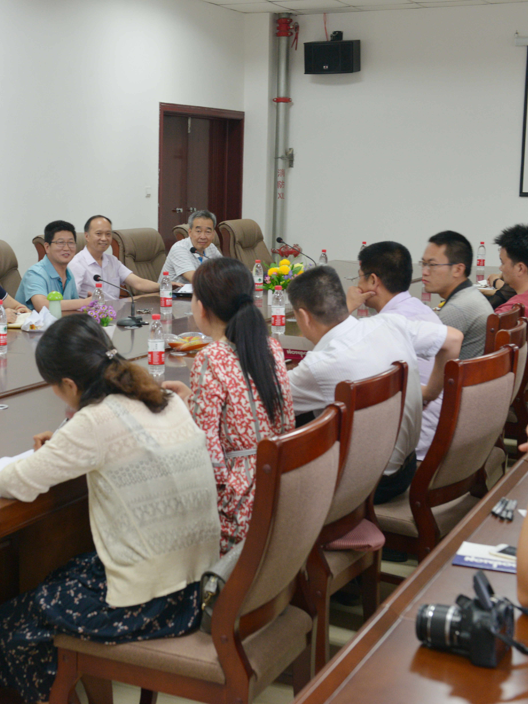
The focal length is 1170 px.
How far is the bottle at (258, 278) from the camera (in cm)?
767.3
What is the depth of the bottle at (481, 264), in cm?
978.3
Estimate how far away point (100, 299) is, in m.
6.091
